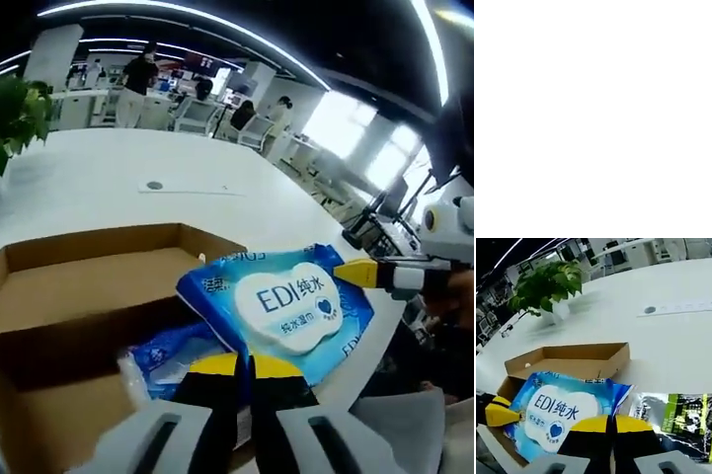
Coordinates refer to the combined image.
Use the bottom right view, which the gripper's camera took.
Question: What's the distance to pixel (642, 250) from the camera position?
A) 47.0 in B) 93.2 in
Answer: B

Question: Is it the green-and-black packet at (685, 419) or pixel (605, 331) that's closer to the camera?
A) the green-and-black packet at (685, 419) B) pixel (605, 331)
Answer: A

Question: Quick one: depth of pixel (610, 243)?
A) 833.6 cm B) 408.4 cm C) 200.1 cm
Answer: B

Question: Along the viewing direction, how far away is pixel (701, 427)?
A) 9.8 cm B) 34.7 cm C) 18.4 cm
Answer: C

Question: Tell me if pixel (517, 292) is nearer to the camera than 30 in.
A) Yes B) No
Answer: A

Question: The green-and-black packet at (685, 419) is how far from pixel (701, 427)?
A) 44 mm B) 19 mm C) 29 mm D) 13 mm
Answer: C

